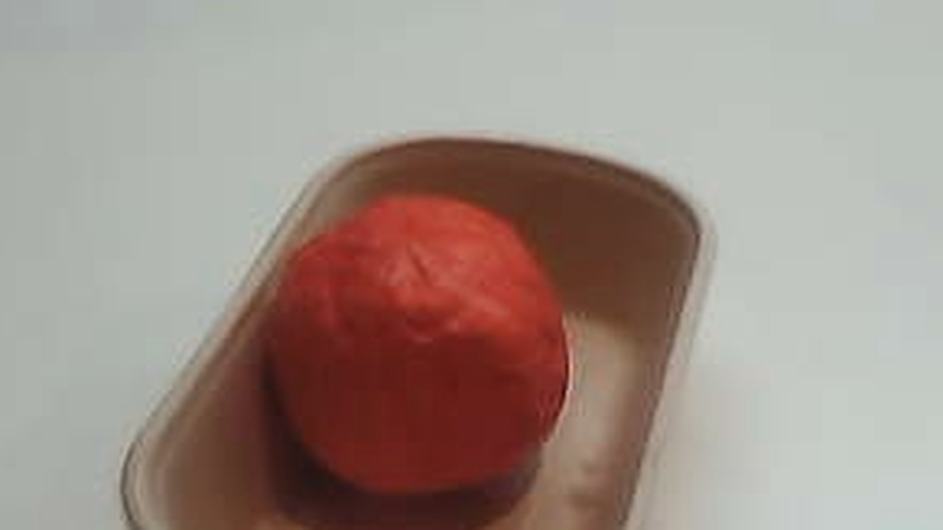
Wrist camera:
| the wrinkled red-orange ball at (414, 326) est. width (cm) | 6.9 |
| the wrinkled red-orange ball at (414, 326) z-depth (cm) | 33.6 |
